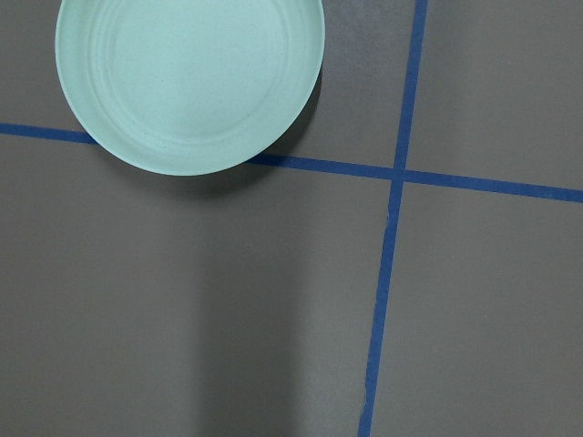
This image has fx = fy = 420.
So how far away from us is the spot at pixel [463, 343] in this picture? I need it in millimetres. 353 millimeters
Tell me the distance from the viewpoint to the spot at pixel [339, 84]. I need it in millimetres. 363 millimeters
Tell me the distance from the viewpoint to the spot at pixel [37, 158]. I need it in millimetres. 390 millimeters
The spot at pixel [331, 272] — depth? I need it in millimetres. 363 millimeters
From this vantage point, how far off is the spot at pixel [138, 243]? I need it in millimetres. 380 millimeters
